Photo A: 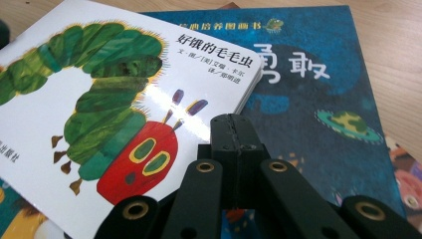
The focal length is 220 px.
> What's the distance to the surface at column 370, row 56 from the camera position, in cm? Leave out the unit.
16.7
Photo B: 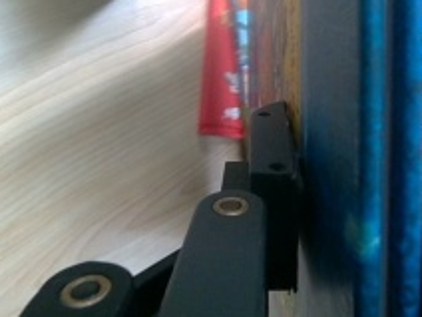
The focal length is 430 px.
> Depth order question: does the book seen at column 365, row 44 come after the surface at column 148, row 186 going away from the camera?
nope
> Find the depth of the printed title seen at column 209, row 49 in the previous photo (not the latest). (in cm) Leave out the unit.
13.2
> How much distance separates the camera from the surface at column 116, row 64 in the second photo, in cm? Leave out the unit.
32.2
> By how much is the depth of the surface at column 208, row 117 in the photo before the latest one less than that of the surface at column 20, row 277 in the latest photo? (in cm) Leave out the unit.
20.0
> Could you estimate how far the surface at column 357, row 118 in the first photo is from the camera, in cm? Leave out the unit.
11.1
